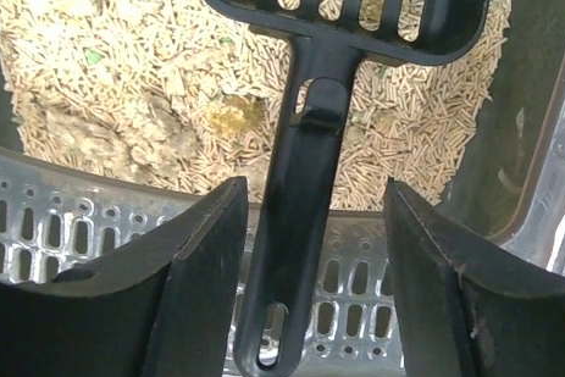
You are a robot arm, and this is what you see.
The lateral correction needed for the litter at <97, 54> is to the left.
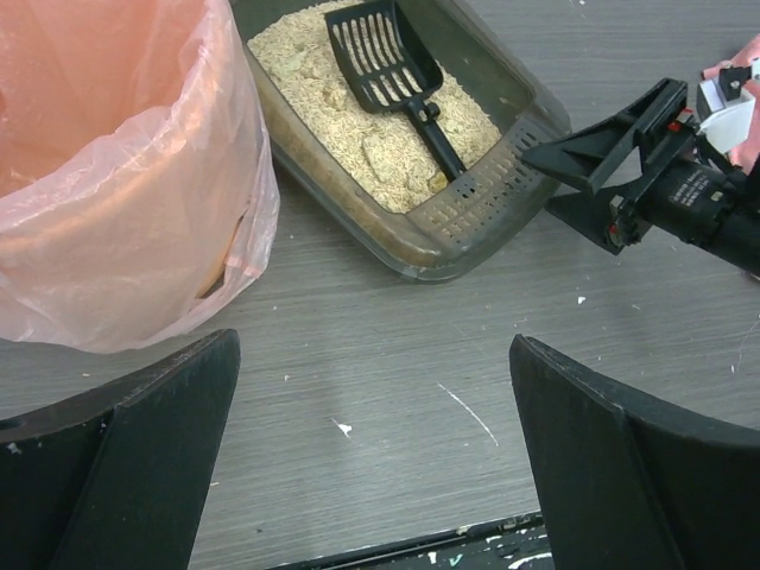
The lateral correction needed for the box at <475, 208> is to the right.
